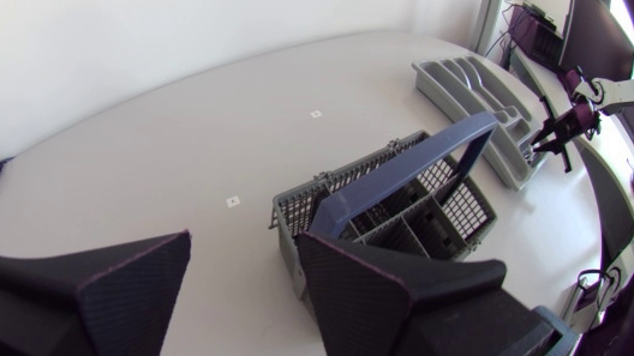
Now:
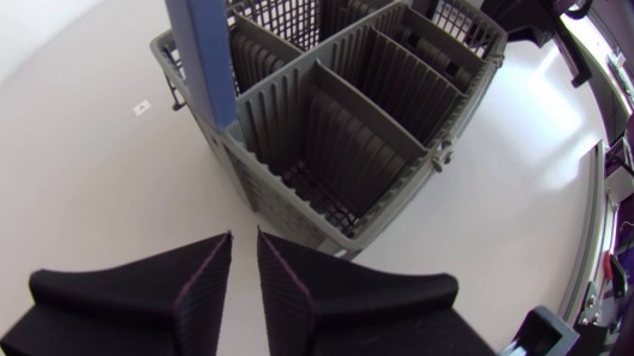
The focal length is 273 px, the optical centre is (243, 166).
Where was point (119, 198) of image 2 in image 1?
[206, 265]
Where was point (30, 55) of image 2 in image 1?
[127, 98]
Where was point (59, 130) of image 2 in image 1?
[158, 191]
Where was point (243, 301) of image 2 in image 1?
[277, 351]
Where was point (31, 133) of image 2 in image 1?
[128, 181]
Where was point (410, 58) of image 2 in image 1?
[415, 242]
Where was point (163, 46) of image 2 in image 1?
[279, 201]
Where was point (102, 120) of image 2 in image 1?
[199, 199]
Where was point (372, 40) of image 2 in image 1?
[396, 228]
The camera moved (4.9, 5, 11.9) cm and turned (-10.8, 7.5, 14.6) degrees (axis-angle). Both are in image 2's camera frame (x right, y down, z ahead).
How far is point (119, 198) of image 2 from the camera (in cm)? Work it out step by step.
Same point in image 1: (206, 265)
Lens distortion: too large to triangulate
Estimated depth ≈ 23.5 cm
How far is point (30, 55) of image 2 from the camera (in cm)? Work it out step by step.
Same point in image 1: (127, 98)
Lens distortion: too large to triangulate
Estimated depth ≈ 41.7 cm
